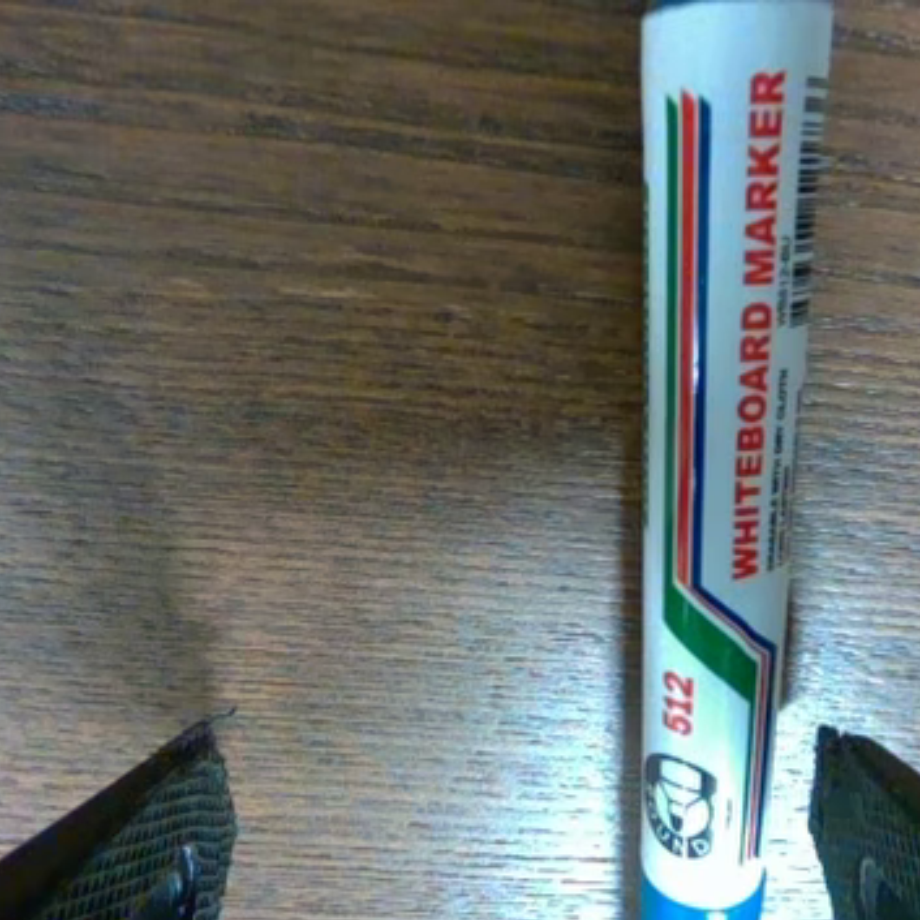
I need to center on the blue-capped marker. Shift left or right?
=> Looks like right.
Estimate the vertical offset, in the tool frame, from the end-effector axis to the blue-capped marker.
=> 73 millimeters up in the tool frame.
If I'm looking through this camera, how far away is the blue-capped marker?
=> Close to 68 millimeters.
